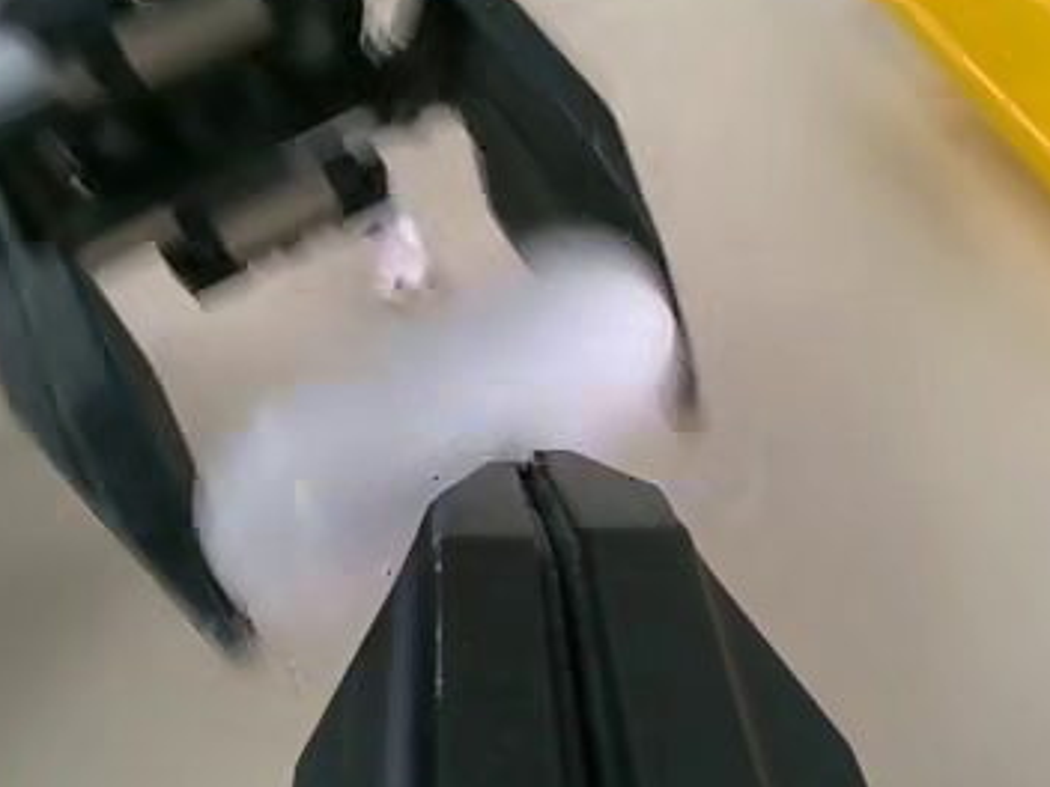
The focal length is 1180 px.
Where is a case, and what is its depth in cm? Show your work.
Position in the image: (428, 418)
Endpoints: (217, 566), (659, 289)
Span in pixels = √((659 - 217)² + (566 - 289)²) = 522 px
Physical span ≈ 5.8 cm
Depth = focal length × physical span / span in pixels = 1180 × 5.8 / 522 = 13.1 cm
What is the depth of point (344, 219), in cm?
18.2
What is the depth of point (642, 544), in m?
0.075
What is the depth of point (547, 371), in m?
0.126
